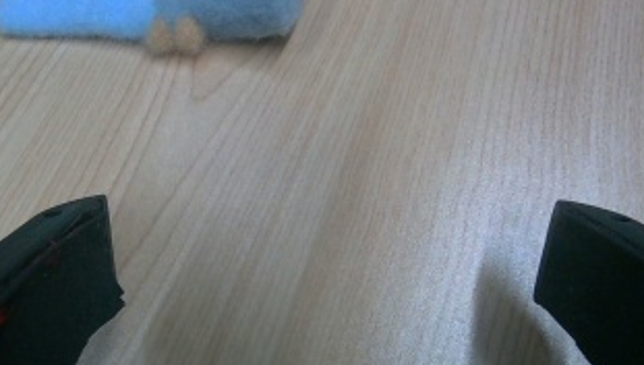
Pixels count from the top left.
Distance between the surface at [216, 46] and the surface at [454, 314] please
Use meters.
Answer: about 0.105 m
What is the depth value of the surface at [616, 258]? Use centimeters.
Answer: about 7.3 cm
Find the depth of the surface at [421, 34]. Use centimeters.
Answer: about 14.4 cm
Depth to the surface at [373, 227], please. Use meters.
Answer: about 0.114 m
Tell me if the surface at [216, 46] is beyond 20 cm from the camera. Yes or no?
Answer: no
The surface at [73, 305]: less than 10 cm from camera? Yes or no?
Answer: yes
